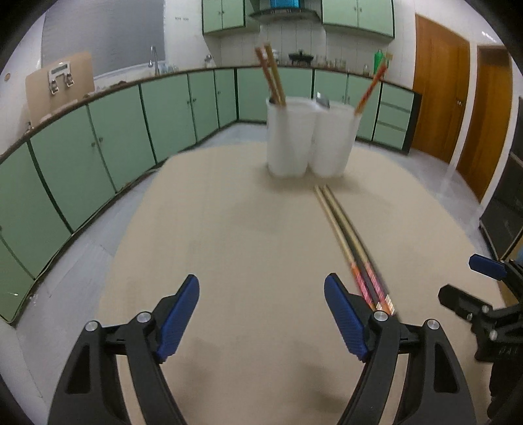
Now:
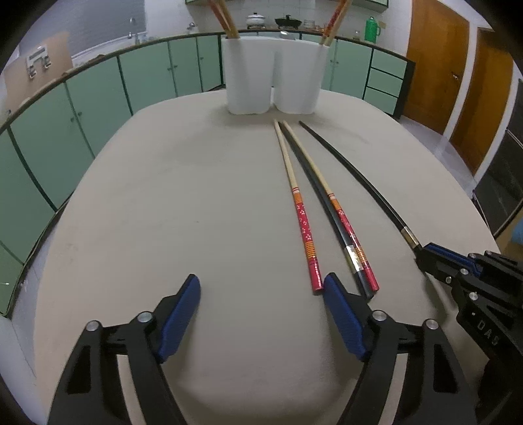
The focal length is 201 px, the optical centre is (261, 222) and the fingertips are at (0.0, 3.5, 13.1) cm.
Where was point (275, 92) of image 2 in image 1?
[311, 157]
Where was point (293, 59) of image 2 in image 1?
[331, 129]
